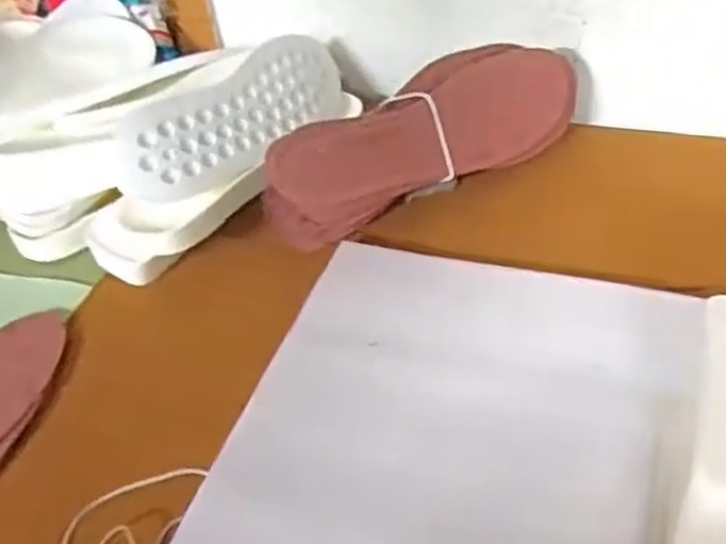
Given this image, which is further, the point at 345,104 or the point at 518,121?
the point at 345,104

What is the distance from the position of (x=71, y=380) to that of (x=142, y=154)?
162mm

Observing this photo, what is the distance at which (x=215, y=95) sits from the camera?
61.8 centimetres

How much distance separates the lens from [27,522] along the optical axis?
0.50 m

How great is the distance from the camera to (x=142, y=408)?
556 mm

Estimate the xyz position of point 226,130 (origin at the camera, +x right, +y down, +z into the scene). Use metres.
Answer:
(-0.105, -0.111, 0.619)

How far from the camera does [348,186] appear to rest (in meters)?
0.59

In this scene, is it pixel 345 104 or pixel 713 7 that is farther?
pixel 345 104

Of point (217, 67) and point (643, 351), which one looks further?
point (217, 67)

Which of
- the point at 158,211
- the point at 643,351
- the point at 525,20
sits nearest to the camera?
the point at 643,351

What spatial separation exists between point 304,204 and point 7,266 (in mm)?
255

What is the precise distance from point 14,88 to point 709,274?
581 mm

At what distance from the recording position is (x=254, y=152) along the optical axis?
2.070 feet

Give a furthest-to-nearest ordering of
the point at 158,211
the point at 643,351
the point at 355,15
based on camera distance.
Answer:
the point at 355,15 → the point at 158,211 → the point at 643,351

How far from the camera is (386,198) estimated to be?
612mm

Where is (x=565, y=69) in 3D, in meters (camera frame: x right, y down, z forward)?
(0.165, -0.165, 0.630)

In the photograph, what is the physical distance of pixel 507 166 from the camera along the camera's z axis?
2.117 feet

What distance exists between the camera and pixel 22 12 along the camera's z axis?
0.81 m

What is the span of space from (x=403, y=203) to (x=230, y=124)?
0.491 feet

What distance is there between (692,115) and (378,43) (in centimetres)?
28.1

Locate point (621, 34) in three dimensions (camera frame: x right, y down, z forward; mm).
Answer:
(210, -193, 624)

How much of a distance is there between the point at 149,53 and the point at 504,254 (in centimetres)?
41.4

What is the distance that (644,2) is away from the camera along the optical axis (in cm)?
60.5
